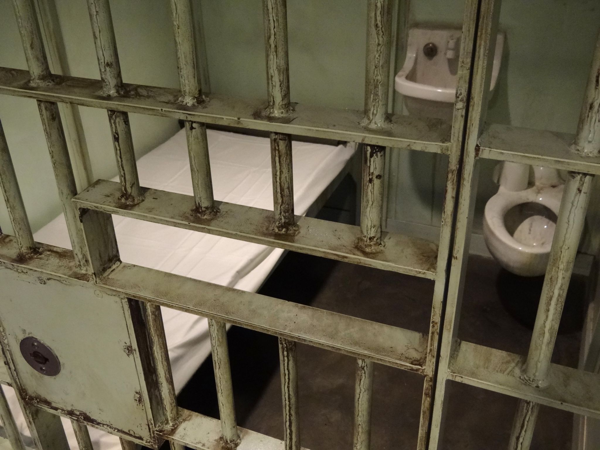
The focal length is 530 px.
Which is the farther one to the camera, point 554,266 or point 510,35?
point 510,35

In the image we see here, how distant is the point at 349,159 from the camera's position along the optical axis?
261 centimetres

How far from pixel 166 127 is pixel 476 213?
1.72 metres

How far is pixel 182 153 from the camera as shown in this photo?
106 inches

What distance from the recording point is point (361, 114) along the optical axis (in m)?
0.58

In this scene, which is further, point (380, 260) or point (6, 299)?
point (6, 299)

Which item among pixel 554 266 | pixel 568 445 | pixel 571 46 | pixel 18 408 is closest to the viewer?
pixel 554 266

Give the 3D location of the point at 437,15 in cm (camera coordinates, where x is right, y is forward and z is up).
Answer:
(61, 236, 93)

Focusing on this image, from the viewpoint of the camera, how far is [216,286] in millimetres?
783

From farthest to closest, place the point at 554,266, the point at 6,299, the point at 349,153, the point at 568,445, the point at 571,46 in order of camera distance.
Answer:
the point at 349,153 > the point at 571,46 > the point at 568,445 > the point at 6,299 > the point at 554,266

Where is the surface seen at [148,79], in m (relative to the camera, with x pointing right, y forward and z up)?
(-0.78, 2.75, 0.75)

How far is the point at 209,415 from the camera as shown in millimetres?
1880

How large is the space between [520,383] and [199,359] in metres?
1.04

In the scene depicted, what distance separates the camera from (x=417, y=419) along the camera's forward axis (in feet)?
6.07

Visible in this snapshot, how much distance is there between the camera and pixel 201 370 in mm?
2053

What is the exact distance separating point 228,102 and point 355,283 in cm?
198

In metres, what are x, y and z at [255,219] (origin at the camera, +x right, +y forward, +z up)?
(-0.06, 0.68, 0.01)

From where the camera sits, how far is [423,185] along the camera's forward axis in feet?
8.91

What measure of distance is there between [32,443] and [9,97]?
124 cm

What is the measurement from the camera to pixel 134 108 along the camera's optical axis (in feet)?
2.10

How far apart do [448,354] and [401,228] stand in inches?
88.9

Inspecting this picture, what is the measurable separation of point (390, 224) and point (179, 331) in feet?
5.42

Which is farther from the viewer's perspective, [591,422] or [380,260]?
[591,422]
